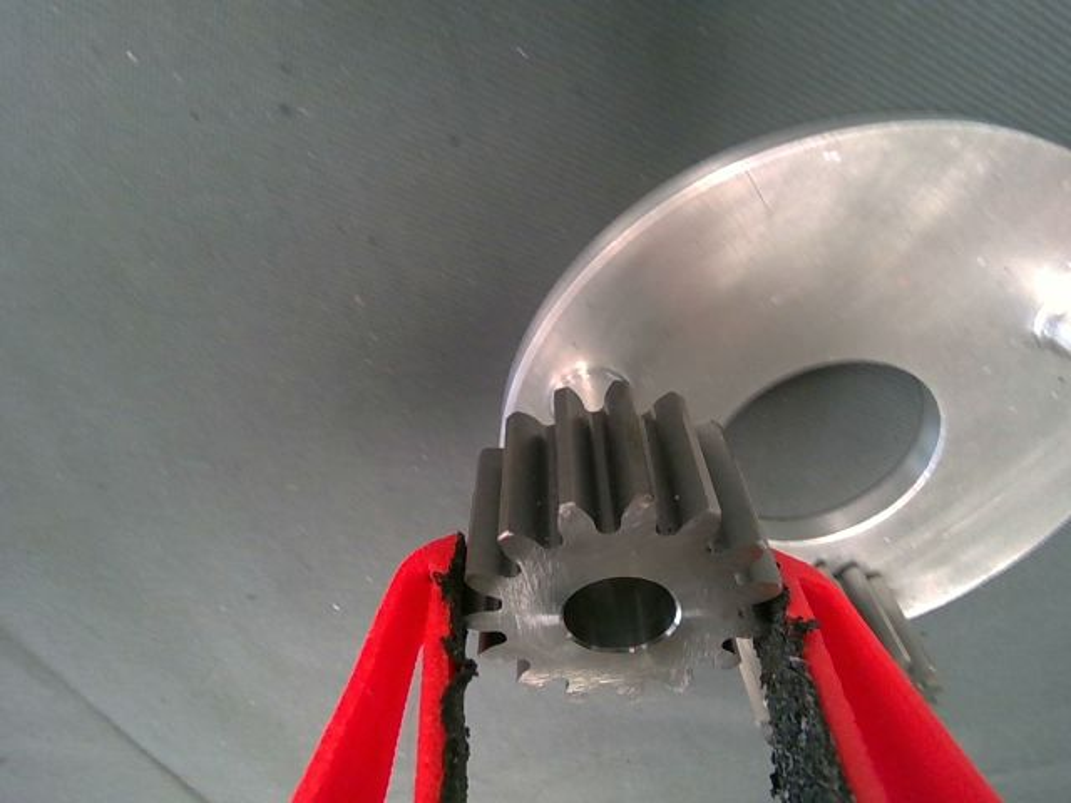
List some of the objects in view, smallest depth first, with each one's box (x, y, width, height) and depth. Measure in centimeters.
- silver metal ring: [504, 120, 567, 496], 11.5 cm
- small grey metal part: [833, 564, 107, 135], 15.3 cm

